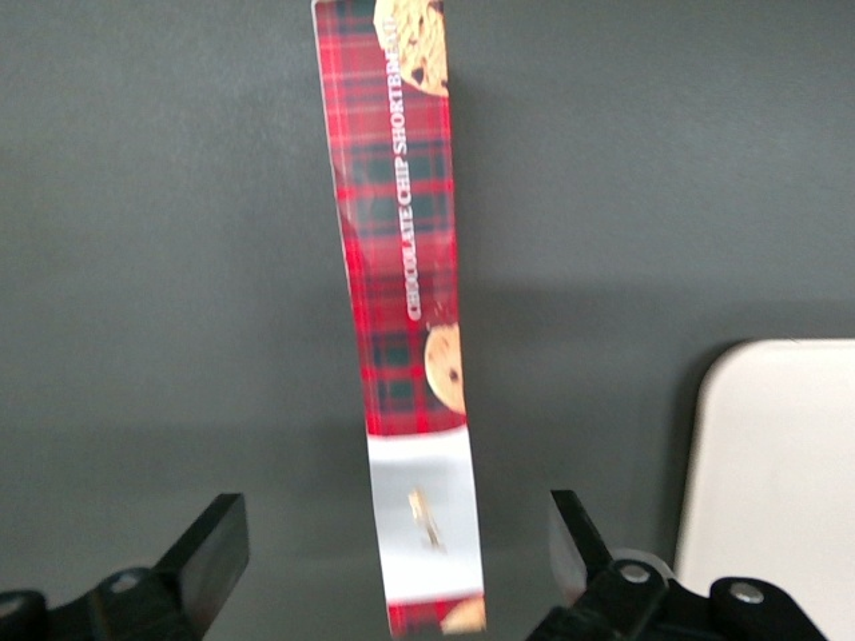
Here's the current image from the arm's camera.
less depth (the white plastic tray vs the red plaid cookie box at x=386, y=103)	the red plaid cookie box
